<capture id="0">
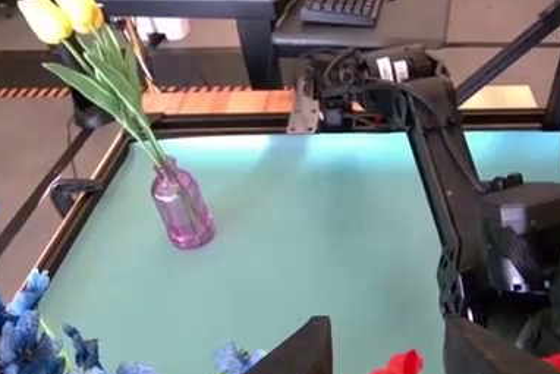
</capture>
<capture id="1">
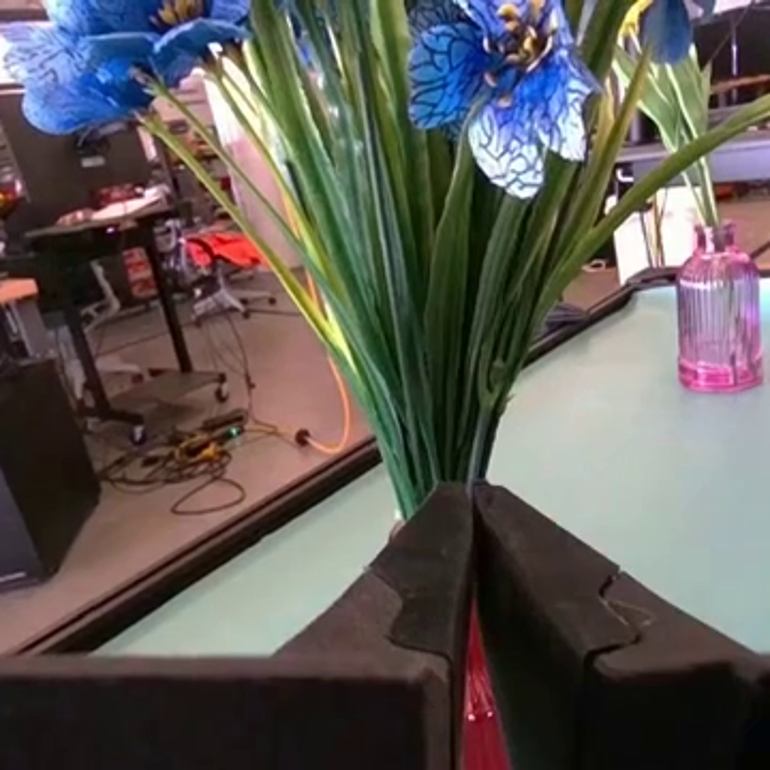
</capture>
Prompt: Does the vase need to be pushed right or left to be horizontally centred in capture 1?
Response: left

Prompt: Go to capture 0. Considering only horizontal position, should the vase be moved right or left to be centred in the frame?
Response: right

